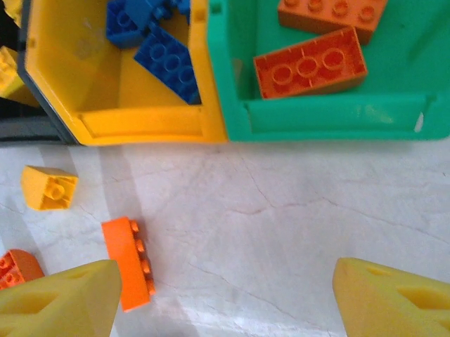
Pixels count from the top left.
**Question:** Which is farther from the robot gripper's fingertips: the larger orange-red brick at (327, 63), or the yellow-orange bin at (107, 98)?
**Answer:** The yellow-orange bin.

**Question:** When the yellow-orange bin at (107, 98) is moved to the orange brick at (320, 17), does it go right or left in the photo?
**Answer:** Right.

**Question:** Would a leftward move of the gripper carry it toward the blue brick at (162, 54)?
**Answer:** Yes.

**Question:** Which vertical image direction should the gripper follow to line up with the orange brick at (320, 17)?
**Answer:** Up.

